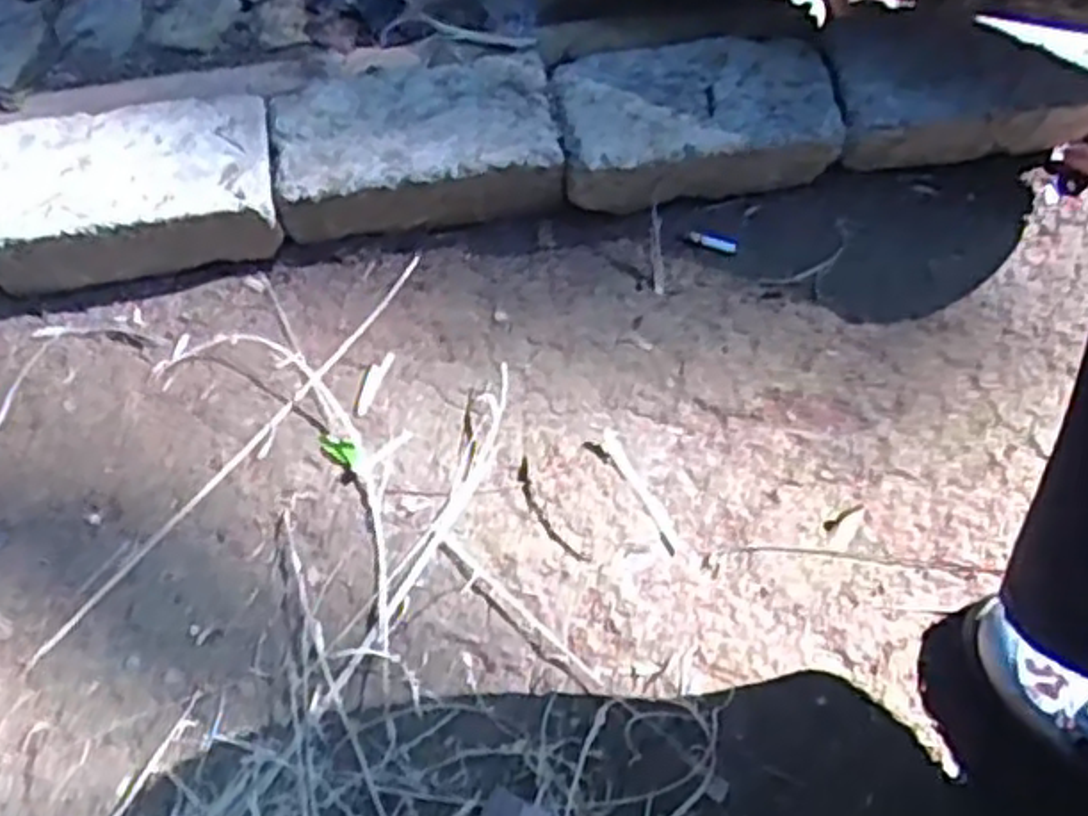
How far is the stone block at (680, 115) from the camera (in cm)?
80.6
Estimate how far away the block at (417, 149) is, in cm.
80.5
